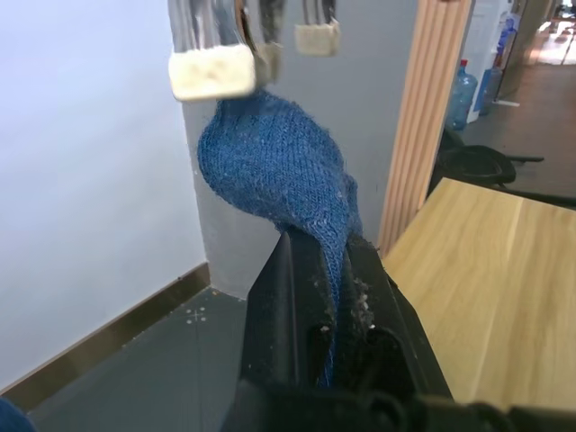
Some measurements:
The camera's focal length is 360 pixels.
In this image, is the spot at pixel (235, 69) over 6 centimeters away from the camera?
yep
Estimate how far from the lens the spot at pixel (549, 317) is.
approximately 26.5 centimeters
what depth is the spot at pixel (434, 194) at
approximately 44.2 centimeters
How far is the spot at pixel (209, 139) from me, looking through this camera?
approximately 10.2 centimeters
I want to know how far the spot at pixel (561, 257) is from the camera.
approximately 31.4 centimeters
